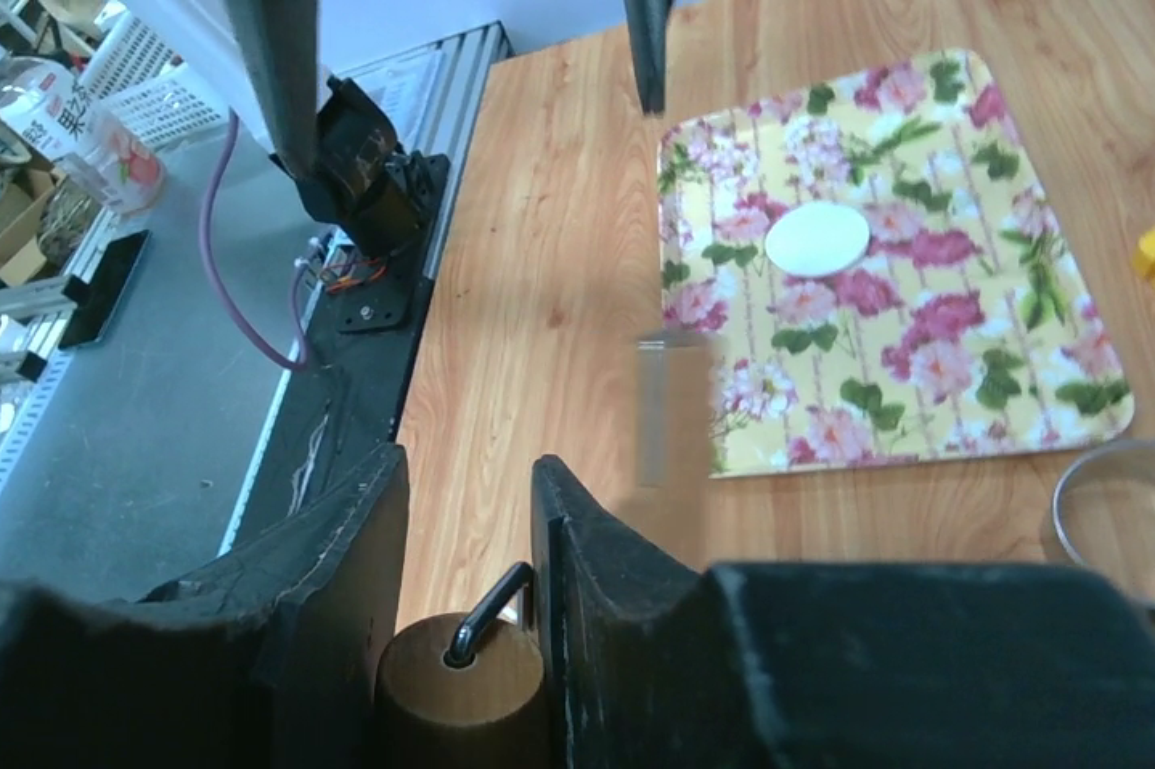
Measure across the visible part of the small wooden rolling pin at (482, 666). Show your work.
True size ≈ 2.4 cm
Edges: (379, 666), (542, 666)
Size in pixels = 542 - 379 = 163 px
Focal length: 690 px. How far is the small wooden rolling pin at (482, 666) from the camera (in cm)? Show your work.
Distance from the camera = focal length * true size / size in pixels = 690 * 2.4 / 163 = 10.2 cm
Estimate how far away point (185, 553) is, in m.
0.537
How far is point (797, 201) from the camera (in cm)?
46.2
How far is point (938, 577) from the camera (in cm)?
3.4
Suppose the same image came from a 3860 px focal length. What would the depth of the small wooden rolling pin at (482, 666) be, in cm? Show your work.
Distance from the camera = focal length * true size / size in pixels = 3860 * 2.4 / 163 = 56.8 cm
